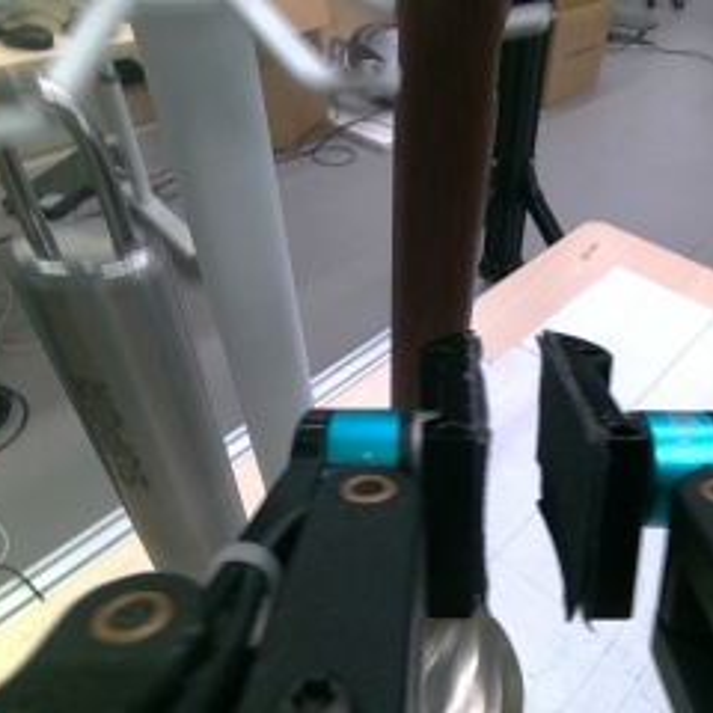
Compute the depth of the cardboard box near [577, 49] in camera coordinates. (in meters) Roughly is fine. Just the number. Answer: 2.62
